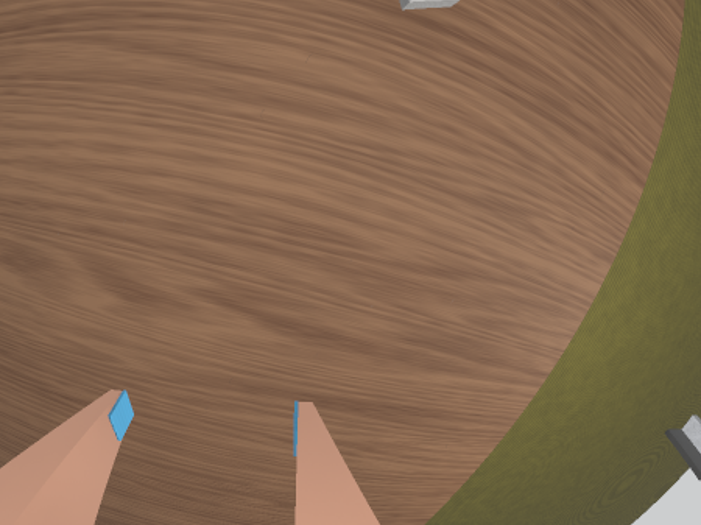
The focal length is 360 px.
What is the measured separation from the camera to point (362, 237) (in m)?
0.20

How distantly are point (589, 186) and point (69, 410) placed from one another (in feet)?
1.44

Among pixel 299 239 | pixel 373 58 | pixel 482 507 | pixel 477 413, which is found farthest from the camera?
pixel 482 507

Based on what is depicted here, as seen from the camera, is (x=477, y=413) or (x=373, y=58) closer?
(x=373, y=58)

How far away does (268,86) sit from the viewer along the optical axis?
164 millimetres

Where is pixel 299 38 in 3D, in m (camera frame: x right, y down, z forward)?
(-0.022, -0.113, 0.156)

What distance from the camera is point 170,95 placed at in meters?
0.16

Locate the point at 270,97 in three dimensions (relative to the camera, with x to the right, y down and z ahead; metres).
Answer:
(-0.038, -0.084, 0.166)

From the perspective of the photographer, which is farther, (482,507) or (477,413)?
(482,507)

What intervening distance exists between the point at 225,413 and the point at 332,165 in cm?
18.9

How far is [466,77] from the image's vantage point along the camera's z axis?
0.17m

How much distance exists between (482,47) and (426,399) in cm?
23.7

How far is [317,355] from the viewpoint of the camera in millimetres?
227

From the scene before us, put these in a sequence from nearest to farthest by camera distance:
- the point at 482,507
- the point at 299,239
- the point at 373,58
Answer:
the point at 373,58 < the point at 299,239 < the point at 482,507

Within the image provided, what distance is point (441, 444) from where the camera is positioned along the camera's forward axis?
0.913 ft

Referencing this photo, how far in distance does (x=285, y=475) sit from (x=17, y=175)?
0.32 m

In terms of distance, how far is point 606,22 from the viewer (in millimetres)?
161

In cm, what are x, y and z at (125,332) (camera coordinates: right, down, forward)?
(-14.9, 4.4, 20.4)

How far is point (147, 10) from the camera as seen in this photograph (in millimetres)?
137

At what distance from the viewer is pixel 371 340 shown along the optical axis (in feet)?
0.74

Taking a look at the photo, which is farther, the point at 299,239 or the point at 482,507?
the point at 482,507

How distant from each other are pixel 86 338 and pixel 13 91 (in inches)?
6.99

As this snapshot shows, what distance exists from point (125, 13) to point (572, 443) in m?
2.06
